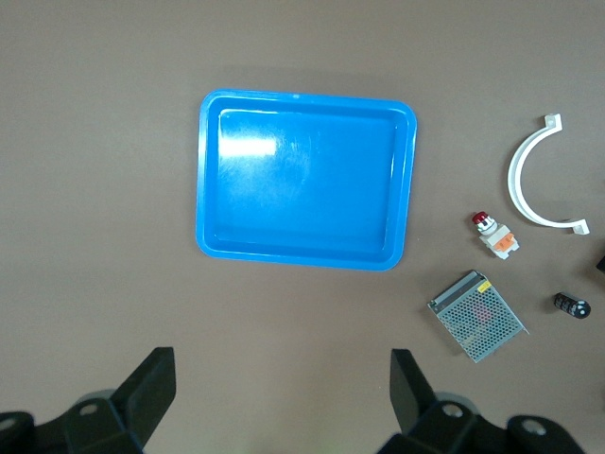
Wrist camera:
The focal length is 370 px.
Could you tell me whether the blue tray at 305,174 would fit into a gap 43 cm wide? yes
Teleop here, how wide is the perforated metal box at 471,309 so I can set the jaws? 10 cm
